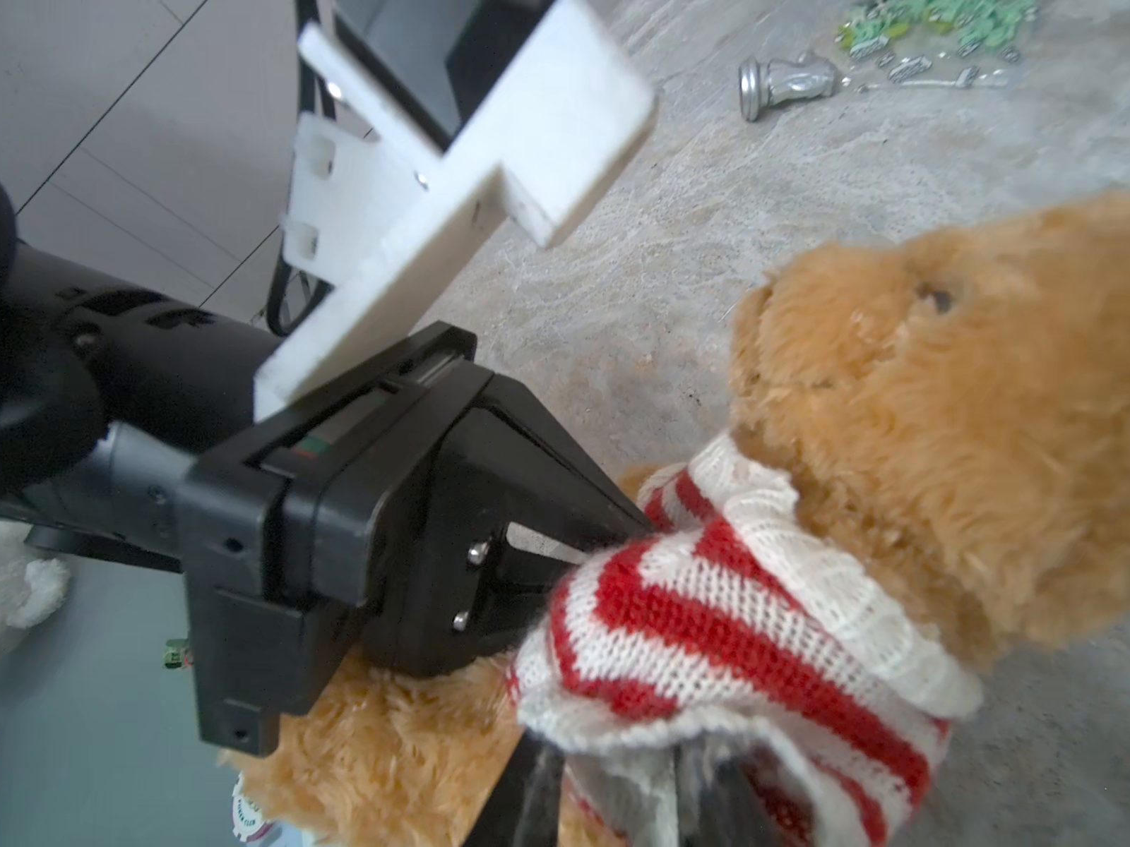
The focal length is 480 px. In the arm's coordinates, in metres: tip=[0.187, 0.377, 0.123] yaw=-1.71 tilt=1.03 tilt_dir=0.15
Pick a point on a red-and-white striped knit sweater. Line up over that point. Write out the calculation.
Red-and-white striped knit sweater: pixel (727, 627)
Going straight down, the gripper lands at: (604, 729)
Offset right in the image ~ 0.028 m
Offset up in the image ~ 0.014 m
Image right, in the arm's axes = (cos(yaw), sin(yaw)) = (cos(-1.71), sin(-1.71)) = (-0.139, -0.990)
Image up, in the arm's axes = (-sin(yaw), cos(yaw)) = (0.990, -0.139)
Move = offset right * image right + offset up * image up = 0.028 * (-0.139, -0.990) + 0.014 * (0.990, -0.139) = (0.010, -0.030) m
New position = tip + move = (0.187, 0.377) + (0.010, -0.030) = (0.197, 0.347) m
Length of the move = sqrt(0.010**2 + (-0.030)**2) = 0.032 m
Lined up to begin with (within 0.02 m)? 0.032 >= 0.02, so no
